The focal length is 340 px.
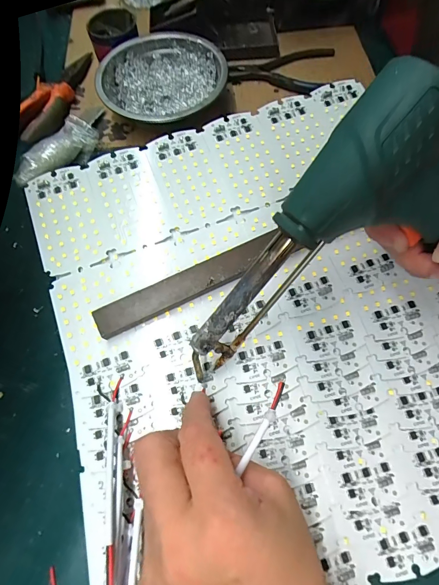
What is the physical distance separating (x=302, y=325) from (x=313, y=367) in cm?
2.9

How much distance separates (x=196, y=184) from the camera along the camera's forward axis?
10.73 inches

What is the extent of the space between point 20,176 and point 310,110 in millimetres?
269

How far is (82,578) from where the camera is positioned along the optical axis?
203mm

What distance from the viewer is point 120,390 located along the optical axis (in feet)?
0.740

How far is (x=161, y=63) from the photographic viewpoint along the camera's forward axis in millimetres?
369

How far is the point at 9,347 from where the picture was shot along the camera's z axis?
267 mm

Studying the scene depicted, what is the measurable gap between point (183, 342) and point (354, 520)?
153 millimetres

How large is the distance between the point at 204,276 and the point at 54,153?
20.8cm

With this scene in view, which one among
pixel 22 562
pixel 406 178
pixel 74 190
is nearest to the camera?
pixel 406 178

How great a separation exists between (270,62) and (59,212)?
30.1 cm

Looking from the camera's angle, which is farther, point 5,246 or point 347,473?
point 5,246

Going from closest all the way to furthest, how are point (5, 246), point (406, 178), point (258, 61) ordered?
point (406, 178)
point (5, 246)
point (258, 61)

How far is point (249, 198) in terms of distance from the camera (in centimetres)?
26.9

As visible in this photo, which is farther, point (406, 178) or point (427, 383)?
point (427, 383)

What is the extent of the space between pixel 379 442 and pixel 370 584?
77mm

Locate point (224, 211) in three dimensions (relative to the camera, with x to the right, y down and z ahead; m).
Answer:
(0.004, -0.063, 0.265)

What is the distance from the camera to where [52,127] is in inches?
13.21

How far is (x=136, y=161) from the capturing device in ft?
0.909

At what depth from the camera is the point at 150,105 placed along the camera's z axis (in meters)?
0.359

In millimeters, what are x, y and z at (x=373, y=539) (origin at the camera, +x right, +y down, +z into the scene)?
(93, 149, 205)

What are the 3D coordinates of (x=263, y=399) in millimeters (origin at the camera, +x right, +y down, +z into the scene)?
(29, 71, 226)
